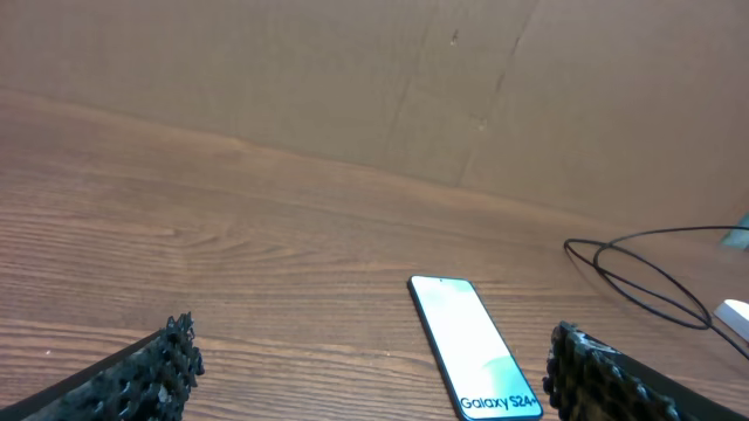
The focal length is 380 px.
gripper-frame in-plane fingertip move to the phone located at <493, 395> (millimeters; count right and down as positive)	[94, 191]
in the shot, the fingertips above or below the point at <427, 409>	above
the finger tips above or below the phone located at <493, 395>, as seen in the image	above
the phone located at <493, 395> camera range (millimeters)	300
